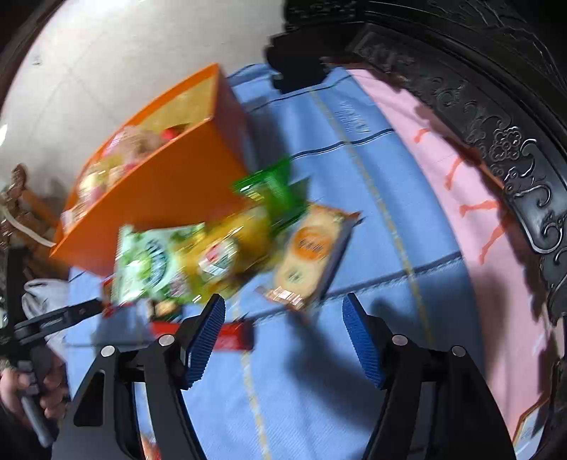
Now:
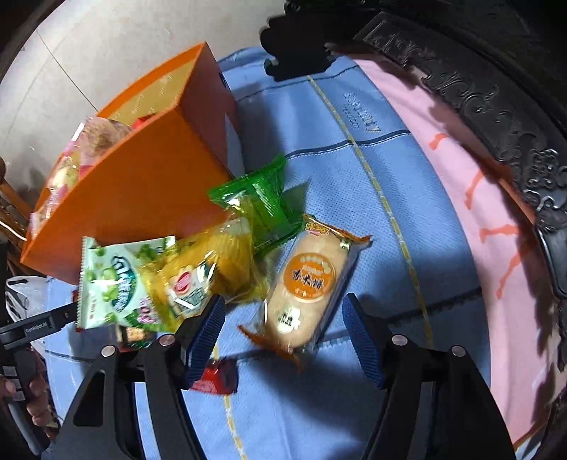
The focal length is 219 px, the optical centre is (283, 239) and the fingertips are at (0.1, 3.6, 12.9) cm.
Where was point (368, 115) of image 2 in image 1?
[359, 119]
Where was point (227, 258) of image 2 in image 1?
[247, 236]
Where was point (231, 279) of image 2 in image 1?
[251, 252]
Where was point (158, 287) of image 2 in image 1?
[189, 262]
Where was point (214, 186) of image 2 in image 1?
[235, 181]
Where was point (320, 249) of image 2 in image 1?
[320, 223]
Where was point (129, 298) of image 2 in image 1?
[161, 276]
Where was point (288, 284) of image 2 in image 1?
[295, 250]
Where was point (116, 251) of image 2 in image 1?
[151, 237]
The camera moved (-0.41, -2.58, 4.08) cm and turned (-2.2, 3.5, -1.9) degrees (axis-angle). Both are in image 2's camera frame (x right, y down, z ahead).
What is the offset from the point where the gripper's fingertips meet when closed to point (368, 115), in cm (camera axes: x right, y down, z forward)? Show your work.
Match in image 1: (359, 119)
Lens distortion: significant, but it mostly cancels in the depth
Corrected for the turn = (359, 119) rotated by (2.2, -3.5, 1.9) degrees = (350, 113)
Shift in x = 350 − 368 = -18 px
Pixels from centre = 350 − 283 = 67 px
Depth = (focal length × move right − pixels from centre × move ahead) / shift = (219 × (-0.41) − 67 × 4.08) / (-18) = (-89.79 − 273.36) / (-18) = -363.15 / (-18) = 20.2 cm
Right of the camera ≈ 9.4 cm
Down from the camera ≈ -13.9 cm
Offset = (right, down, depth) − fingertips = (9.4, -13.9, 20.2) − (0.1, 3.6, 12.9) = (9.3, -17.5, 7.3) cm
Between the fingers? no
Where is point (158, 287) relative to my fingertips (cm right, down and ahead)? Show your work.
Match in image 1: (189, 262)
Lens distortion: too large to triangulate
Depth ≈ 13.8 cm
Right of the camera ≈ -9.1 cm
Down from the camera ≈ 3.5 cm
Offset = (right, down, depth) − fingertips = (-9.1, 3.5, 13.8) − (0.1, 3.6, 12.9) = (-9.2, -0.1, 0.9) cm
Between the fingers? no
